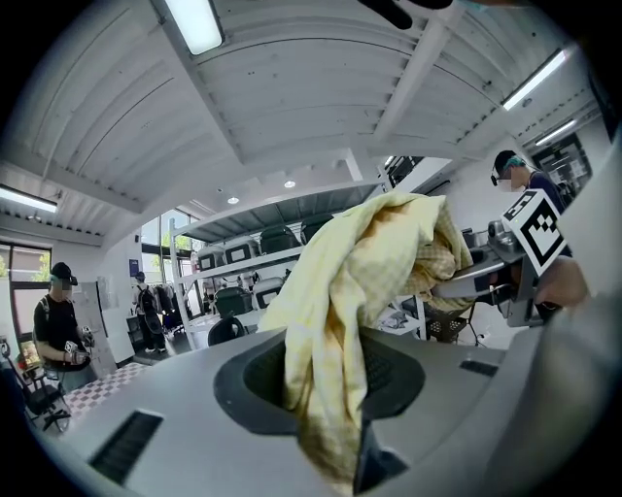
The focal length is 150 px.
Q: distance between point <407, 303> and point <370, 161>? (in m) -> 1.67 m
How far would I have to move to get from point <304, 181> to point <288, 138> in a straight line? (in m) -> 3.83 m
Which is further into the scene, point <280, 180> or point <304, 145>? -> point <280, 180>
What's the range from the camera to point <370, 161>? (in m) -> 1.57 m
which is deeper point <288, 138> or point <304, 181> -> point <304, 181>
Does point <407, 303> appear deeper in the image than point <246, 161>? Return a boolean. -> false
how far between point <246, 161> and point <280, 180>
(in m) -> 3.96 m
